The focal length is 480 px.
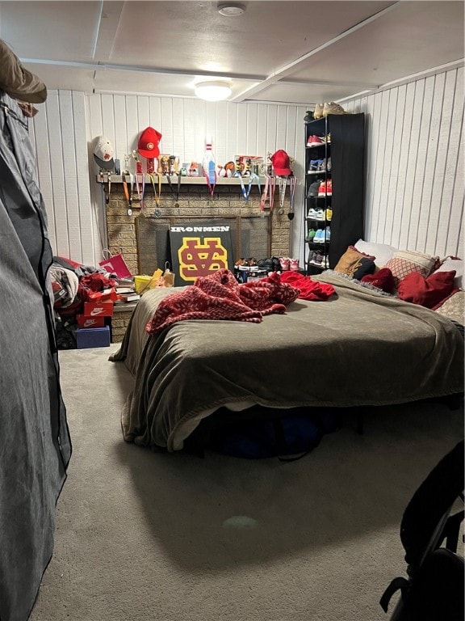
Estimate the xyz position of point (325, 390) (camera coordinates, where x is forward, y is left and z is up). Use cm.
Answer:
(261, -51, -43)

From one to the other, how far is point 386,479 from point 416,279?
1.81m

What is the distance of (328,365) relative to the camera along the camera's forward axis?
2.60 metres

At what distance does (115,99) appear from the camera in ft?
16.9

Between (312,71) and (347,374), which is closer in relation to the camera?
(347,374)

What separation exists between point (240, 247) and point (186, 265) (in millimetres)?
721

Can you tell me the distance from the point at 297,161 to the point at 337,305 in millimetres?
2954

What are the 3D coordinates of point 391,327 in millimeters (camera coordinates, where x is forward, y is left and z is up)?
(2893, -960, -100)

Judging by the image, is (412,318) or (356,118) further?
(356,118)

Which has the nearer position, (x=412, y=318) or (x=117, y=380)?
(x=412, y=318)

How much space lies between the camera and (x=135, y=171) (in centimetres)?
538

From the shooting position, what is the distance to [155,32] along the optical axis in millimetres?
3064

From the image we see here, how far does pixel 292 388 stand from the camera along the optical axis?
2547mm

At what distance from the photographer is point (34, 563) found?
1.57 metres

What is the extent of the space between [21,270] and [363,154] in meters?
4.24

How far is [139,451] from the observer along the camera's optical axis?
2662 mm

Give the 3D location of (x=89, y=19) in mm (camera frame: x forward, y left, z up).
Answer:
(2852, 855, 1732)

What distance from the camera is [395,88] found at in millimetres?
4574

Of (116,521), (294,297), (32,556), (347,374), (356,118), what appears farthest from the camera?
(356,118)

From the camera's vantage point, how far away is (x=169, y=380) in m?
2.48

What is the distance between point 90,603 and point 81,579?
123mm

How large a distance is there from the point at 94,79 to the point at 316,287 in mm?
2793

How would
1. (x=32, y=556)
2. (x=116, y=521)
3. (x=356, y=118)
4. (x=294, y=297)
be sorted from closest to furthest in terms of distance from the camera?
(x=32, y=556)
(x=116, y=521)
(x=294, y=297)
(x=356, y=118)
